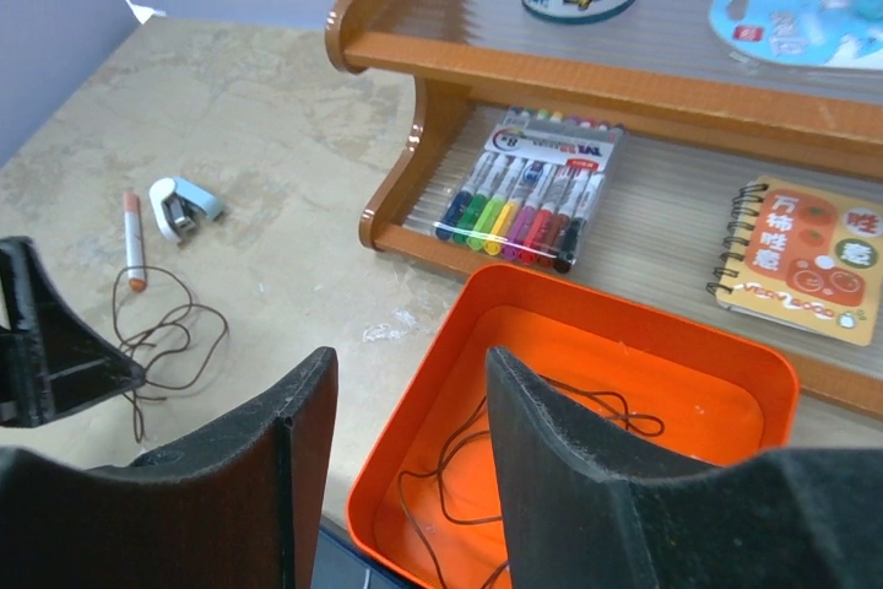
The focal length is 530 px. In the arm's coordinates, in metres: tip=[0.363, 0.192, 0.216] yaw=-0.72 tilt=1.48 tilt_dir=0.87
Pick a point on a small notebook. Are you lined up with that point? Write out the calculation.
Small notebook: pixel (808, 244)
Going straight down, the gripper lands at: (492, 511)
Offset right in the picture ≈ 0.210 m
Offset up in the picture ≈ 0.138 m
Picture right, in the arm's axes = (cos(yaw), sin(yaw)) = (cos(-0.72), sin(-0.72)) = (0.752, -0.659)
Picture up, in the arm's axes = (-sin(yaw), cos(yaw)) = (0.659, 0.752)
Move = offset right * picture right + offset up * picture up = 0.210 * (0.752, -0.659) + 0.138 * (0.659, 0.752) = (0.249, -0.035) m
Target = tip + move = (0.363, 0.192) + (0.249, -0.035) = (0.612, 0.157) m
Length of the move = sqrt(0.249^2 + (-0.035)^2) = 0.251 m
Lined up (within 0.02 m)? 0.251 >= 0.02, so no
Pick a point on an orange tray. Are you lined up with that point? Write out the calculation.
Orange tray: pixel (699, 377)
Going straight down, the gripper lands at: (492, 511)
Offset right in the picture ≈ 0.134 m
Offset up in the picture ≈ 0.071 m
Picture right, in the arm's axes = (cos(yaw), sin(yaw)) = (cos(-0.72), sin(-0.72)) = (0.752, -0.659)
Picture up, in the arm's axes = (-sin(yaw), cos(yaw)) = (0.659, 0.752)
Move = offset right * picture right + offset up * picture up = 0.134 * (0.752, -0.659) + 0.071 * (0.659, 0.752) = (0.148, -0.035) m
Target = tip + move = (0.363, 0.192) + (0.148, -0.035) = (0.511, 0.157) m
Length of the move = sqrt(0.148^2 + (-0.035)^2) = 0.152 m
Lined up (within 0.02 m)? 0.152 >= 0.02, so no
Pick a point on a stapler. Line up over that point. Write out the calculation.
Stapler: pixel (179, 199)
Going straight down, the gripper lands at: (492, 511)
Offset right in the picture ≈ -0.260 m
Offset up in the picture ≈ 0.279 m
Picture right, in the arm's axes = (cos(yaw), sin(yaw)) = (cos(-0.72), sin(-0.72)) = (0.752, -0.659)
Picture up, in the arm's axes = (-sin(yaw), cos(yaw)) = (0.659, 0.752)
Move = offset right * picture right + offset up * picture up = -0.260 * (0.752, -0.659) + 0.279 * (0.659, 0.752) = (-0.012, 0.381) m
Target = tip + move = (0.363, 0.192) + (-0.012, 0.381) = (0.351, 0.573) m
Length of the move = sqrt((-0.012)^2 + 0.381^2) = 0.381 m
Already lined up (within 0.02 m)? 0.381 >= 0.02, so no
